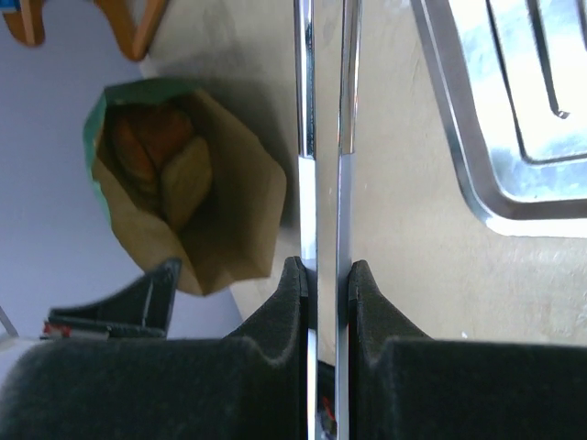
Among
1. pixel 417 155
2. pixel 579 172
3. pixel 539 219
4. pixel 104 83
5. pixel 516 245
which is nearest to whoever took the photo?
pixel 579 172

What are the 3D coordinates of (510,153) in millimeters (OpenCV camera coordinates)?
(130, -40, 225)

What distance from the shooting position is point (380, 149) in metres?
0.319

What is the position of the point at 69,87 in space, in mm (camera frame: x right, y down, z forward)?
(-396, -235, 746)

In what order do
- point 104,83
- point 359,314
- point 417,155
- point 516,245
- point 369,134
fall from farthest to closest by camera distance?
point 104,83, point 369,134, point 417,155, point 516,245, point 359,314

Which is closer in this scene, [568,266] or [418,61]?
[568,266]

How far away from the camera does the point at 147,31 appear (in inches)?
23.85

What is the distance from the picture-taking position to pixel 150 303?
397 mm

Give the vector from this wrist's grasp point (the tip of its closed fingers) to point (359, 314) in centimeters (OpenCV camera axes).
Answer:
(0.1, 0.4, -5.8)

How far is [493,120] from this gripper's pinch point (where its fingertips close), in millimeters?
153

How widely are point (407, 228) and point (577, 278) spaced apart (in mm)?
132

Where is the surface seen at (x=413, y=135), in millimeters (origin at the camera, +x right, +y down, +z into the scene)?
(88, -62, 284)

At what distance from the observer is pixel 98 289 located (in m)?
0.746

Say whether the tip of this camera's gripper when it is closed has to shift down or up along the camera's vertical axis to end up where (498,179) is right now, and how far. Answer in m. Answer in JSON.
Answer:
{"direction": "up", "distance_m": 0.044}

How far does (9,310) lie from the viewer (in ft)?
2.248

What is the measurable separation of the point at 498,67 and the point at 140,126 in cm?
50.4

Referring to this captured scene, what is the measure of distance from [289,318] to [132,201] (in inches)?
14.03

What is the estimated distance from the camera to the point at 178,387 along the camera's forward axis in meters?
0.033

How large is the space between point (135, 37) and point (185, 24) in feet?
0.543

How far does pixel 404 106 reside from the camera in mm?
282

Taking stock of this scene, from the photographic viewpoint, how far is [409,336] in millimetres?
76

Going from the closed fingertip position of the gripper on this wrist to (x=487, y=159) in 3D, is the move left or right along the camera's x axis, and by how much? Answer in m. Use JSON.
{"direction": "right", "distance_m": 0.108}

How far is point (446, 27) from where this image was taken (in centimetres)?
23.0

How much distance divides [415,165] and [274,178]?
0.201 m

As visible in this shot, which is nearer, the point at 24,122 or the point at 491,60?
the point at 491,60

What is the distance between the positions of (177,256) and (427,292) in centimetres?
25.4

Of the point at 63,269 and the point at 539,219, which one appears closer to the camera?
the point at 539,219
